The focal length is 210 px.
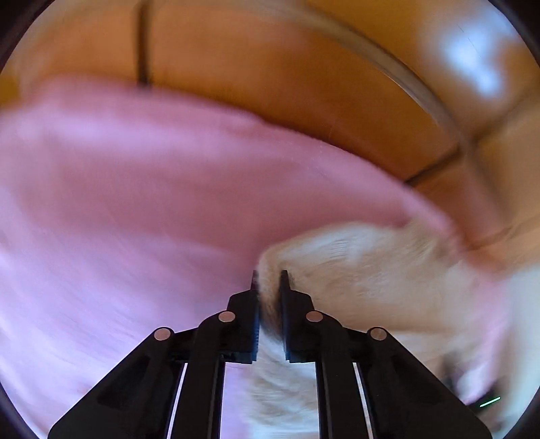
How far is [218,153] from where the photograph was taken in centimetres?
17.1

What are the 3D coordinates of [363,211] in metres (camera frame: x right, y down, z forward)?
(0.099, -0.013, 0.203)

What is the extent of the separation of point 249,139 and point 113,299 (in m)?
0.179

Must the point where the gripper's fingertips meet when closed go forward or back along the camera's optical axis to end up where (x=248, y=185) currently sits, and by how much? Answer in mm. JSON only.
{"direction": "forward", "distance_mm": 41}

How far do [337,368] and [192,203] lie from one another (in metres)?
0.144

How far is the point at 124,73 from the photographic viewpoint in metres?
0.143

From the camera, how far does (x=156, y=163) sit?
0.151 meters

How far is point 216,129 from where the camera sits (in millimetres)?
177

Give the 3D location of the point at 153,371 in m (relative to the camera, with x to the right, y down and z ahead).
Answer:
(-0.037, 0.046, 0.045)

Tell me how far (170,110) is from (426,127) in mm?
260

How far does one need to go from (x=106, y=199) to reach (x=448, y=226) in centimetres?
46.8

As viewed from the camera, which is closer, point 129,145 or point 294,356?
point 294,356

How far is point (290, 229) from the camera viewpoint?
0.170 m

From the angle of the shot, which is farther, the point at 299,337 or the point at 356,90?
the point at 356,90

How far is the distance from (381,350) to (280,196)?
5.59 inches

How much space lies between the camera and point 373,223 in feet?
0.670

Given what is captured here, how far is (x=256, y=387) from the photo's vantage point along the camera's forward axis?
0.379 ft

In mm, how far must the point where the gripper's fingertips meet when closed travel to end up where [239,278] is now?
28

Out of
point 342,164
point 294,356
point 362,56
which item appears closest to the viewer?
point 294,356

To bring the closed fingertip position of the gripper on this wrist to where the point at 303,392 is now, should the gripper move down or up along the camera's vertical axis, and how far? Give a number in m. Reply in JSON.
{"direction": "down", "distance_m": 0.088}

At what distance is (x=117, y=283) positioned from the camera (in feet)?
0.384

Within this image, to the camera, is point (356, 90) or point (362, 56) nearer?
point (362, 56)

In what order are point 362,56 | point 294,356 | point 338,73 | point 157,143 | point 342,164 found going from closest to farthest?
point 294,356, point 362,56, point 338,73, point 157,143, point 342,164

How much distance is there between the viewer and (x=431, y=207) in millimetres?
258

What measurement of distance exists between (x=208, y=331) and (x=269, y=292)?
0.150 ft

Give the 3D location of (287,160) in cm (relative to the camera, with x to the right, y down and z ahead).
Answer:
(1.6, -6.0, 18.9)

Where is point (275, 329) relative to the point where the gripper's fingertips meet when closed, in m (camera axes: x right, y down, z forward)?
(0.003, 0.018, -0.035)
